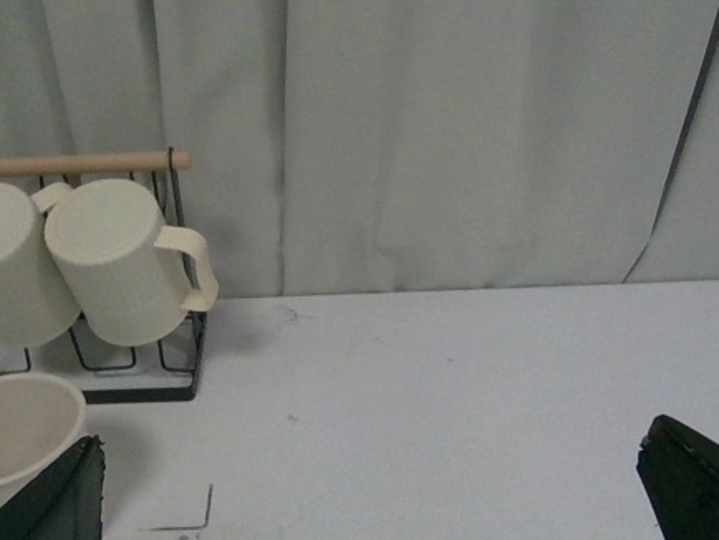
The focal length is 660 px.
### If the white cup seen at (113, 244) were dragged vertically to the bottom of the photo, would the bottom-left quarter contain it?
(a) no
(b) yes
(b)

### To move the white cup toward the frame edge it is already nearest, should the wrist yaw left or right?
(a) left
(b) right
(b)

